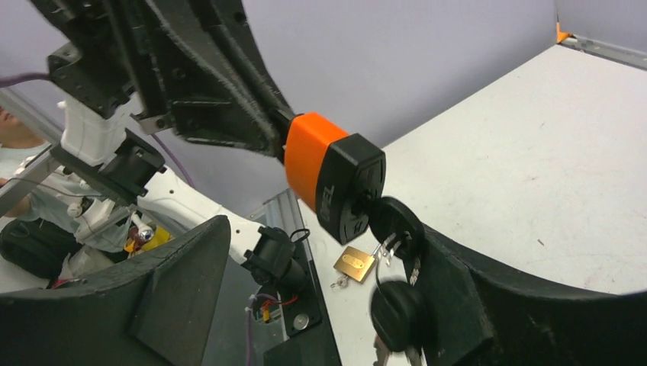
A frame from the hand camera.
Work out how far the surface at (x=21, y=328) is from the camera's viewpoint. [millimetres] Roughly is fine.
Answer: 48 millimetres.
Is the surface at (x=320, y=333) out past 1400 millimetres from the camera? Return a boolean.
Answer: False
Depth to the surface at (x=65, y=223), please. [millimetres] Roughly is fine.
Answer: 1318 millimetres.
